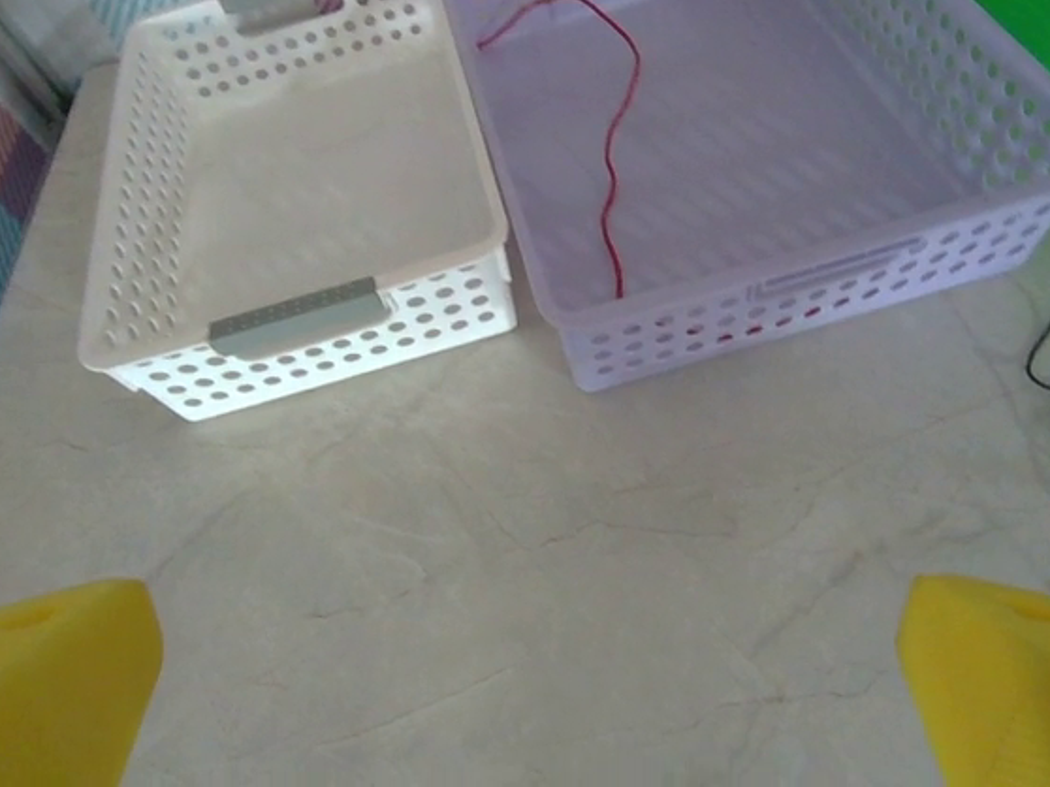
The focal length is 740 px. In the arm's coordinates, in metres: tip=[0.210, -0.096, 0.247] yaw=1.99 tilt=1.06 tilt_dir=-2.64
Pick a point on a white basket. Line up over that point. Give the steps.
White basket: at (288, 319)
Spot straight below the gripper: (616, 768)
Gap right in the picture ≈ -0.128 m
Gap up in the picture ≈ 0.171 m
Picture right, in the arm's axes = (cos(yaw), sin(yaw)) = (cos(1.99), sin(1.99)) = (-0.407, 0.913)
Picture up, in the arm's axes = (-sin(yaw), cos(yaw)) = (-0.913, -0.407)
Move = gap right × picture right + gap up × picture up = -0.128 × (-0.407, 0.913) + 0.171 × (-0.913, -0.407) = (-0.104, -0.186) m
Target = tip + move = (0.210, -0.096) + (-0.104, -0.186) = (0.106, -0.282) m
Distance to move = √((-0.104)² + (-0.186)²) = 0.213 m
Lined up already (within 0.02 m)? 0.213 ≥ 0.02, so no
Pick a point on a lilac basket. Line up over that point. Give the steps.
Lilac basket: at (815, 270)
Spot straight below the gripper: (616, 768)
Gap right in the picture ≈ 0.101 m
Gap up in the picture ≈ 0.174 m
Picture right, in the arm's axes = (cos(yaw), sin(yaw)) = (cos(1.99), sin(1.99)) = (-0.407, 0.913)
Picture up, in the arm's axes = (-sin(yaw), cos(yaw)) = (-0.913, -0.407)
Move = gap right × picture right + gap up × picture up = 0.101 × (-0.407, 0.913) + 0.174 × (-0.913, -0.407) = (-0.200, 0.021) m
Target = tip + move = (0.210, -0.096) + (-0.200, 0.021) = (0.010, -0.075) m
Distance to move = √((-0.200)² + 0.021²) = 0.201 m
Lined up already (within 0.02 m)? 0.201 ≥ 0.02, so no
